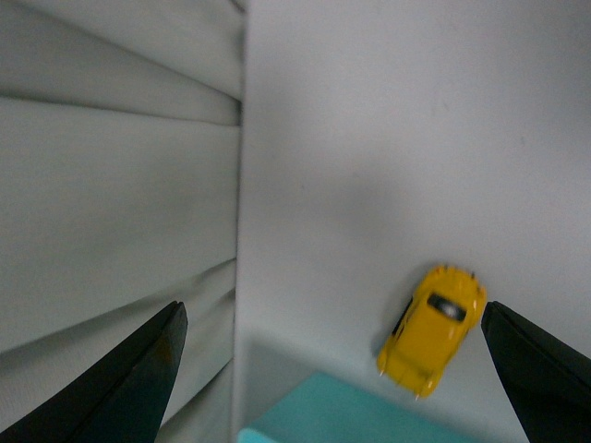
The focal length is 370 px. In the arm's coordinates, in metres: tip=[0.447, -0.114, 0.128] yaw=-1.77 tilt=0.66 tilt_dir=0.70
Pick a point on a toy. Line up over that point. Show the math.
Toy: at (446, 306)
Going straight down, the gripper lands at: (445, 227)
Error right in the picture ~ 0.010 m
Error up in the picture ~ -0.048 m
Picture right, in the arm's axes = (cos(yaw), sin(yaw)) = (cos(-1.77), sin(-1.77)) = (-0.198, -0.980)
Picture up, in the arm's axes = (-sin(yaw), cos(yaw)) = (0.980, -0.198)
Move = error right * picture right + error up * picture up = 0.010 * (-0.198, -0.980) + (-0.048) * (0.980, -0.198) = (-0.049, 0.000) m
New position = tip + move = (0.447, -0.114) + (-0.049, 0.000) = (0.398, -0.114) m
Length of the move = sqrt((-0.049)**2 + 0.000**2) = 0.049 m
Already lined up (within 0.02 m)? 0.049 >= 0.02, so no
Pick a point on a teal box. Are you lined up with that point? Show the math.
Teal box: at (325, 410)
Going straight down, the gripper lands at: (445, 227)
Error right in the picture ~ -0.072 m
Error up in the picture ~ -0.149 m
Picture right, in the arm's axes = (cos(yaw), sin(yaw)) = (cos(-1.77), sin(-1.77)) = (-0.198, -0.980)
Picture up, in the arm's axes = (-sin(yaw), cos(yaw)) = (0.980, -0.198)
Move = error right * picture right + error up * picture up = -0.072 * (-0.198, -0.980) + (-0.149) * (0.980, -0.198) = (-0.132, 0.100) m
New position = tip + move = (0.447, -0.114) + (-0.132, 0.100) = (0.315, -0.014) m
Length of the move = sqrt((-0.132)**2 + 0.100**2) = 0.166 m
Lined up (within 0.02 m)? 0.166 >= 0.02, so no
